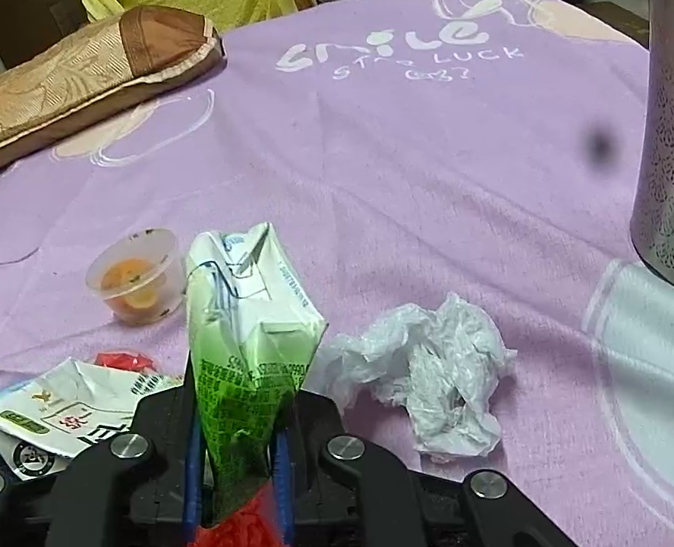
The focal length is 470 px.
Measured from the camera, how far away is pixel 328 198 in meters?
0.281

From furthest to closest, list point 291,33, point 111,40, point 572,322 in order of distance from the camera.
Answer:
point 291,33
point 111,40
point 572,322

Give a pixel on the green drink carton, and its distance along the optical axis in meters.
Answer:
[249,330], 0.096 meters

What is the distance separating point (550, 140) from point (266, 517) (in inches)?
10.68

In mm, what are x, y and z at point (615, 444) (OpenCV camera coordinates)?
(107, 63, 144)

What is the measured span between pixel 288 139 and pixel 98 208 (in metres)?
0.169

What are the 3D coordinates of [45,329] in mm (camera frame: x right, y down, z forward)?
(-181, 39, 253)

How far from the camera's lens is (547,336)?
0.578ft

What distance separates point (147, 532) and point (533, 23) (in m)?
0.533

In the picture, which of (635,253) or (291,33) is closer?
(635,253)

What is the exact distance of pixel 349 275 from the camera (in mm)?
231

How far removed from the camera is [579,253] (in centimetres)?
20.5

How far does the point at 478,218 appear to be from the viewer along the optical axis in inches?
9.43

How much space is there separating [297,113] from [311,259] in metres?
0.190

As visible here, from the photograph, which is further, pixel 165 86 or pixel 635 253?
pixel 165 86

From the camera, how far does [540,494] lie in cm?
14.1

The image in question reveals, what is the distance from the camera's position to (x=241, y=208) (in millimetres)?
298

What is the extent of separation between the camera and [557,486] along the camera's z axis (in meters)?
0.141
